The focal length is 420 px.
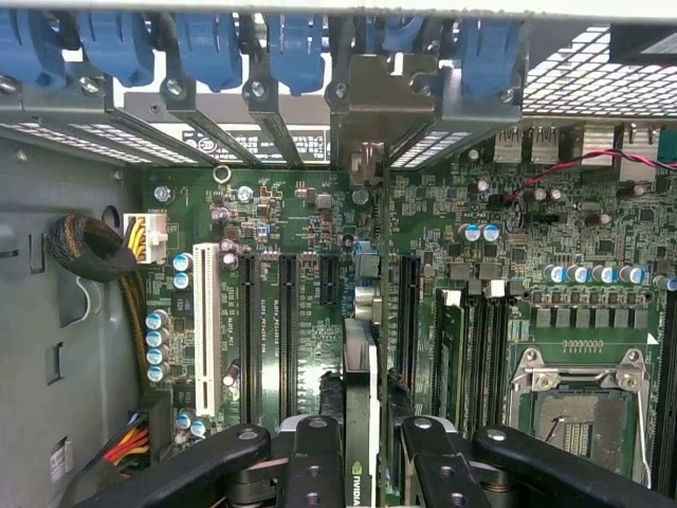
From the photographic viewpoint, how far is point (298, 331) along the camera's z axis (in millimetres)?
217

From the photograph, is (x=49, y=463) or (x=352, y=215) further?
(x=352, y=215)

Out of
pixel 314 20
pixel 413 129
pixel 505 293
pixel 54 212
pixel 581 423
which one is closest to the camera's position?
pixel 314 20

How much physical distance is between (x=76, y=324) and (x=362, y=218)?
136 millimetres

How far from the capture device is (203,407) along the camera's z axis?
0.206 metres

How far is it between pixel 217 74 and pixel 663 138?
0.215 m

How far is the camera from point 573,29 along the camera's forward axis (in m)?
0.097

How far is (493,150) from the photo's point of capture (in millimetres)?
199

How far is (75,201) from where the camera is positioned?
0.547 feet

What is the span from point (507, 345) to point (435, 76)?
0.533 feet

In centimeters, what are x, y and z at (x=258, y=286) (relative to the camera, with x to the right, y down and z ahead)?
(-4.0, 1.4, 21.3)

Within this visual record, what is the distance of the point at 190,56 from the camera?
0.290ft

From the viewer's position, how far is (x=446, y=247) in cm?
21.5

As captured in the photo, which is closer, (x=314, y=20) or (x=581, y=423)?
(x=314, y=20)

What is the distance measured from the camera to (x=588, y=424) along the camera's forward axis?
22.3cm

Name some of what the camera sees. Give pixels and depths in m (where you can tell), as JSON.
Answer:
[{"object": "green motherboard", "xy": [529, 242], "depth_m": 0.215}, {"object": "gpu", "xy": [360, 370]}]

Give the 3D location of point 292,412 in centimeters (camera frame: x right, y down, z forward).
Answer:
(-2.4, 8.1, 21.9)

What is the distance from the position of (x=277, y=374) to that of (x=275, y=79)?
158 mm
